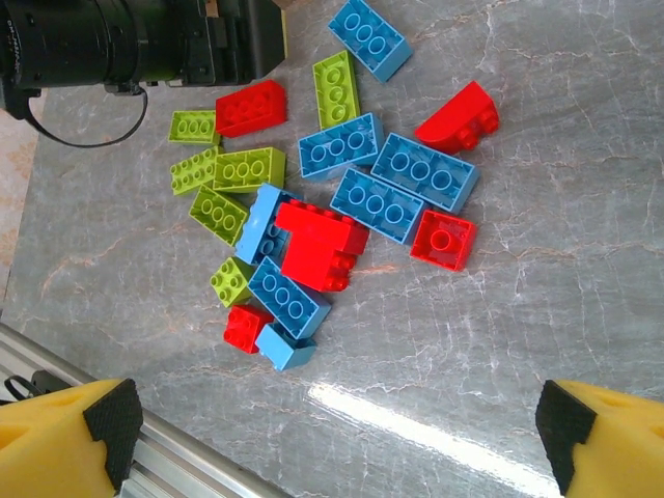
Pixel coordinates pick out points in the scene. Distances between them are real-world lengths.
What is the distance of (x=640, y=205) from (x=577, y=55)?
100 mm

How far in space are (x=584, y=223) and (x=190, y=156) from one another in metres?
0.351

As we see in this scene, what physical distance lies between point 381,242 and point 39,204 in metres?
0.512

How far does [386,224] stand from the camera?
289mm

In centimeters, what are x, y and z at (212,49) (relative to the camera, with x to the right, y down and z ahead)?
(-8.4, -13.2, 27.2)

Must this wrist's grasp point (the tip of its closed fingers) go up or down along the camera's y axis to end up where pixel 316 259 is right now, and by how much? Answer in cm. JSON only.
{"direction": "up", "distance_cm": 2.5}

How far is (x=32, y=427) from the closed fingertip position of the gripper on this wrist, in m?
0.058

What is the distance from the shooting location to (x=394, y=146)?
0.932 ft

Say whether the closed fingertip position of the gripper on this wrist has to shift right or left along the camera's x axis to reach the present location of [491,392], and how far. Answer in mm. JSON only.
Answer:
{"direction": "right", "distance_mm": 97}

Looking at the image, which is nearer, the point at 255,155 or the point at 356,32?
the point at 356,32

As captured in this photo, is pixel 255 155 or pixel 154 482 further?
pixel 154 482

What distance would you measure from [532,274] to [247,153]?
23.9 cm

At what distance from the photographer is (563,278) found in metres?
0.239

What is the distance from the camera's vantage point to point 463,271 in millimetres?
268

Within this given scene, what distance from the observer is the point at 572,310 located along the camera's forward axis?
236 mm

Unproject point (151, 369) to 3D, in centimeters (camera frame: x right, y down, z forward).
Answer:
(-18.7, 12.6, 40.9)

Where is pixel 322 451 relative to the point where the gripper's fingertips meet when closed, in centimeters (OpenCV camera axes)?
(-1.1, 12.1, 21.2)

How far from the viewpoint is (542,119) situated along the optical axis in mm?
254

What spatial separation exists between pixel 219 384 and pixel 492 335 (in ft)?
0.785

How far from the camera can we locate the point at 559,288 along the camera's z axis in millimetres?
240

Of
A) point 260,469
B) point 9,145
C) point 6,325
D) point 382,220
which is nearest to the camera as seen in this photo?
point 382,220

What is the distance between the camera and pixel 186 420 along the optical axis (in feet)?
1.240

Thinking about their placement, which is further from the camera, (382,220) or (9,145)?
(9,145)

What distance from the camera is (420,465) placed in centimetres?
26.9

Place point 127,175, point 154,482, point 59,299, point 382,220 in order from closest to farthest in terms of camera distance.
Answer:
point 382,220 < point 154,482 < point 127,175 < point 59,299

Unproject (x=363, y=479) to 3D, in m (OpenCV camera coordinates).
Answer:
(0.020, 0.167, 0.288)

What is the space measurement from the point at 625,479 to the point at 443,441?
21.7 cm
